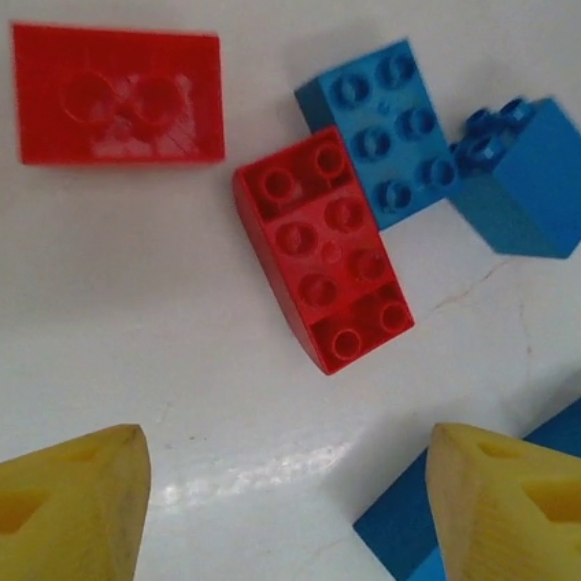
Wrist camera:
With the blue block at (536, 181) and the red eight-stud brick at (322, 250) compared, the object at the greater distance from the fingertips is the blue block.
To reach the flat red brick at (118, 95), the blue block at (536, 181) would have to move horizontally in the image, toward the left.
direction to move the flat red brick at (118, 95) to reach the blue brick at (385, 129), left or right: right
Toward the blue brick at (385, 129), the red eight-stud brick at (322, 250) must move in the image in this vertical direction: up.
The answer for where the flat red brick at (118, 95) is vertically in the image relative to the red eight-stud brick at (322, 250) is up.
